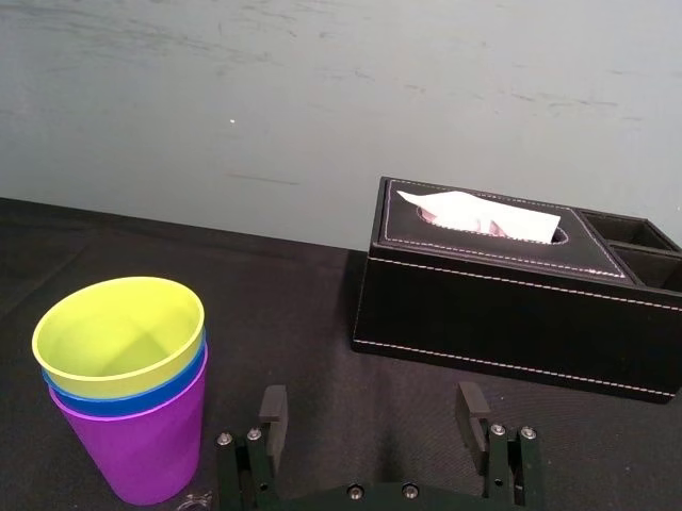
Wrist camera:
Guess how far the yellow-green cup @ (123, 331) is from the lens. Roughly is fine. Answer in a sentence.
The yellow-green cup @ (123, 331) sits about 21 centimetres away.
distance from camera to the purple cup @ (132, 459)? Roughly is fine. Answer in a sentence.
It's 18 centimetres away.
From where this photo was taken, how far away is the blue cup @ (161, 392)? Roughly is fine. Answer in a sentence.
It's 17 centimetres away.
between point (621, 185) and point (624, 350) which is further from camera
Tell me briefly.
Looks like point (621, 185).
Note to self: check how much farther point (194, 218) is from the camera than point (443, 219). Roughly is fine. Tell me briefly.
Looks like 44 centimetres.
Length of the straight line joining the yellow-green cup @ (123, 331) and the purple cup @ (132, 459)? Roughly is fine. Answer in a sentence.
It comes to 6 centimetres.
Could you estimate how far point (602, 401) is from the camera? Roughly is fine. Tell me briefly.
Somewhere near 31 centimetres.
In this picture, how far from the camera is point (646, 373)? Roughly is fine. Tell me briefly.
About 30 centimetres from the camera.
